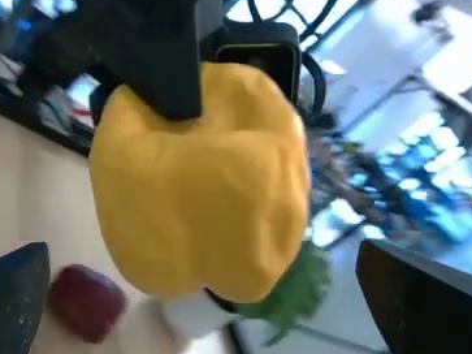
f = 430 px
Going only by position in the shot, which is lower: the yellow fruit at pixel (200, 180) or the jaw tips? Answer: In the shot, the jaw tips appear lower than the yellow fruit at pixel (200, 180).
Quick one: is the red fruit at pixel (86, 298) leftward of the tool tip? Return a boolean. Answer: True
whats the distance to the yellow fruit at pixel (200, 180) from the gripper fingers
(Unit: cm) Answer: I estimate 2.8 cm.
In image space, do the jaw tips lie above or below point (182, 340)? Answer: In the image, the jaw tips are above point (182, 340).
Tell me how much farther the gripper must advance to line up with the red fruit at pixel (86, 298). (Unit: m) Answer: 0.268 m forward.
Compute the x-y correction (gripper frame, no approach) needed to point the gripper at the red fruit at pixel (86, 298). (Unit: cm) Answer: It's 10.1 cm left and 19.8 cm down in the gripper's frame.
